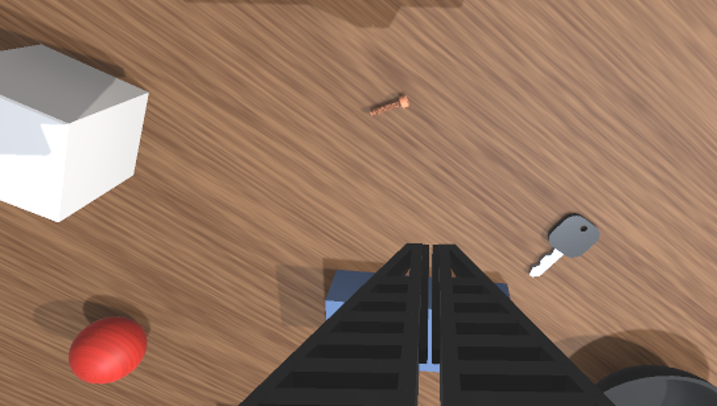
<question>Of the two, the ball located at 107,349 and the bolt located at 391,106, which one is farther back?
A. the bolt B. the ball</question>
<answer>B</answer>
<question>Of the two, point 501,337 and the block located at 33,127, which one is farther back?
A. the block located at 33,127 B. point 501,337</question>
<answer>A</answer>
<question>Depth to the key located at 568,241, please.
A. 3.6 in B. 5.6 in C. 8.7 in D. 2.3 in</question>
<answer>C</answer>
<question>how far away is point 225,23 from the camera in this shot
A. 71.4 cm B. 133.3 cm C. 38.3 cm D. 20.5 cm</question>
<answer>D</answer>
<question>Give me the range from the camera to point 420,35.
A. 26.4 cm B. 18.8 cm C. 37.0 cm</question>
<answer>B</answer>
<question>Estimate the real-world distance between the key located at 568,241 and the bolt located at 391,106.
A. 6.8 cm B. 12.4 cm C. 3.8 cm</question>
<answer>B</answer>
